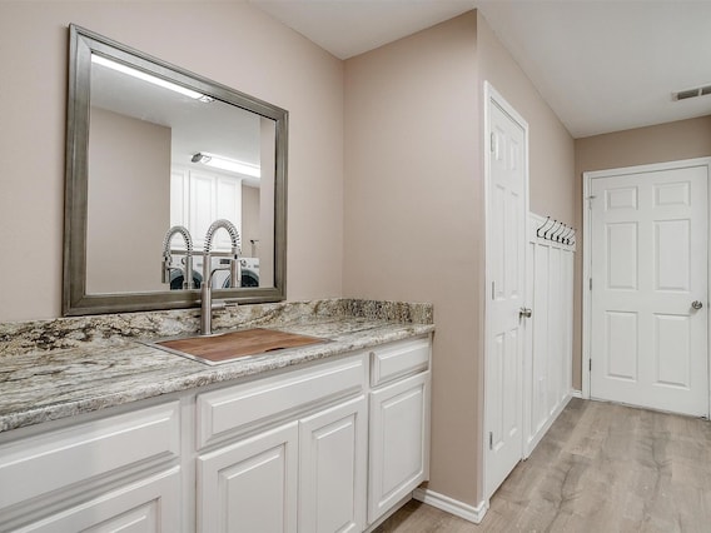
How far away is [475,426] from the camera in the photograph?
1.94 m

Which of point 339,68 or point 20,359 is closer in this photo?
point 20,359

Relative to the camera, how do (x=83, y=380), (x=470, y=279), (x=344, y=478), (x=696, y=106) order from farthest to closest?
(x=696, y=106) > (x=470, y=279) > (x=344, y=478) > (x=83, y=380)

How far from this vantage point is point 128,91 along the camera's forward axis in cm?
152

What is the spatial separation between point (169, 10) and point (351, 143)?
112 cm

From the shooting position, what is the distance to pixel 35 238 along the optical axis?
1284 mm

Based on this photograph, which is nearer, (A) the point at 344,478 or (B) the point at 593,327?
(A) the point at 344,478

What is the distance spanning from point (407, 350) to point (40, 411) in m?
1.40

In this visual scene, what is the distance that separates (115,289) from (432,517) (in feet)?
5.73

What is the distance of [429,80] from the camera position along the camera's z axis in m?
2.10

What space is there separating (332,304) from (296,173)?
758 mm

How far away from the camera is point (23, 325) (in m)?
1.24

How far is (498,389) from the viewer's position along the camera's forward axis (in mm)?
2187

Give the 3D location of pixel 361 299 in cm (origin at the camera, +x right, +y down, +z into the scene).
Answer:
(3, 19, 236)

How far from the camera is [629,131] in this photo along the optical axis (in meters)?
3.66

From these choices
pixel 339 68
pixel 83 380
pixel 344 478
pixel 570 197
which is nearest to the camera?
pixel 83 380

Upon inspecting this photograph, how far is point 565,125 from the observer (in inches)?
141

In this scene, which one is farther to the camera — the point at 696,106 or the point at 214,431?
the point at 696,106

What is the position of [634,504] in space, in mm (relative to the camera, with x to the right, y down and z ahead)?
(1424, 1219, 2107)

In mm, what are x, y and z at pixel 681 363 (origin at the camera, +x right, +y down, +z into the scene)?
(2706, 805, 3424)

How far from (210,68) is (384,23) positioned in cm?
91

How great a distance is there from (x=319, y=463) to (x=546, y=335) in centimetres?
219

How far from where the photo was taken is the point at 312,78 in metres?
2.27
